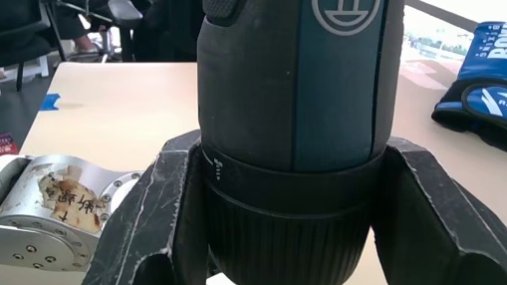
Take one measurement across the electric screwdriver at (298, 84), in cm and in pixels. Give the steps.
True span ≈ 3.6 cm
Opposite edges: (198, 81), (396, 87)
Span in pixels = √((396 − 198)² + (87 − 81)²) = 198 px
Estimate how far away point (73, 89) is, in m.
0.514
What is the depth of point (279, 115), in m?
0.065
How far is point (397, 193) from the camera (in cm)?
7.4
